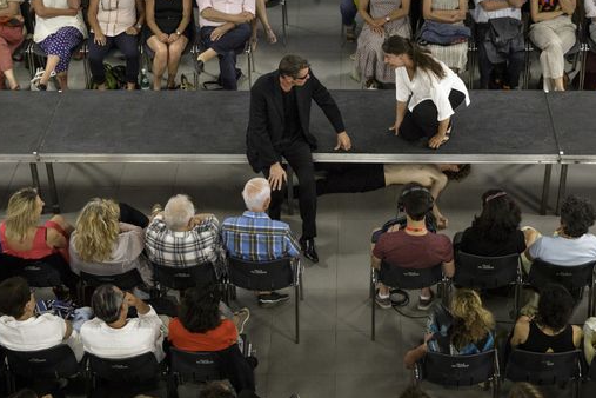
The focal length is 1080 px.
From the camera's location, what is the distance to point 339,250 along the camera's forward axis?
734cm

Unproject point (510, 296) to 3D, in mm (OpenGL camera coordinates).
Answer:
(1359, -619, -6890)

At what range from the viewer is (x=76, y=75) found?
9379 mm

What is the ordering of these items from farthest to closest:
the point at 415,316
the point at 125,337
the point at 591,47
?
the point at 591,47 → the point at 415,316 → the point at 125,337

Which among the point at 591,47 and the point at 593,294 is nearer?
the point at 593,294

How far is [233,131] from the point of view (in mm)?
7489

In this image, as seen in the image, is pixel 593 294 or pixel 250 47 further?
pixel 250 47

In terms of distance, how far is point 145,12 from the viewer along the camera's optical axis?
8762mm

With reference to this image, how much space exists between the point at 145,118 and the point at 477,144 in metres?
2.34

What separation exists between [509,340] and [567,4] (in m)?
3.83

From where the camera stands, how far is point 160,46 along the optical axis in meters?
8.70

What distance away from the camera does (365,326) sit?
6688 mm

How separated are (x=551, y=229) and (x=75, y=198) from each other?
341cm

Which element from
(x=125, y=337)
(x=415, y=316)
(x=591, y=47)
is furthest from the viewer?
(x=591, y=47)

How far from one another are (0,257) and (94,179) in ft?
6.31

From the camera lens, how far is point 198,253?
616 centimetres

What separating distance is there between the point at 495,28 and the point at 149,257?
3.76 meters

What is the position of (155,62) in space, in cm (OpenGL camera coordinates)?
(-113, 108, -869)

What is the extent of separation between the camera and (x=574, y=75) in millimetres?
9158

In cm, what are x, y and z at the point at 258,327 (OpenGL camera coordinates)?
(-25, -80, -669)

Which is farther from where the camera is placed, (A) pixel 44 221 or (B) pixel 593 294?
(A) pixel 44 221

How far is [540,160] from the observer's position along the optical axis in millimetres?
7065

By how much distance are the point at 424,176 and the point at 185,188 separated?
180cm
